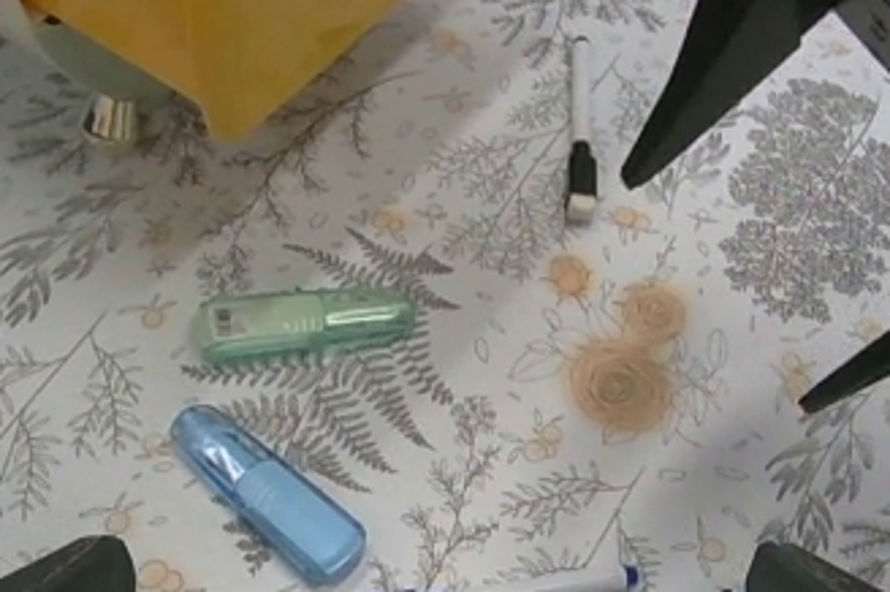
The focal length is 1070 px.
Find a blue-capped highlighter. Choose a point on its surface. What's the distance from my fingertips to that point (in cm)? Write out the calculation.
Where the fingertips would meet: at (438, 565), depth ~ 14.9 cm
Blue-capped highlighter: at (316, 536), depth ~ 37.1 cm
Forward = object depth - fingertip depth = 37.1 - 14.9 = 22.2 cm
Right of the fingertips ~ -4.5 cm
Down from the fingertips ~ 1.7 cm
Total distance = sqrt(forward**2 + right**2 + down**2) = sqrt(22.2**2 + (-4.5)**2 + 1.7**2) = 22.7 cm
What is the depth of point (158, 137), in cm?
46.7
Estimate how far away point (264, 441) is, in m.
0.40
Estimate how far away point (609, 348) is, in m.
0.44
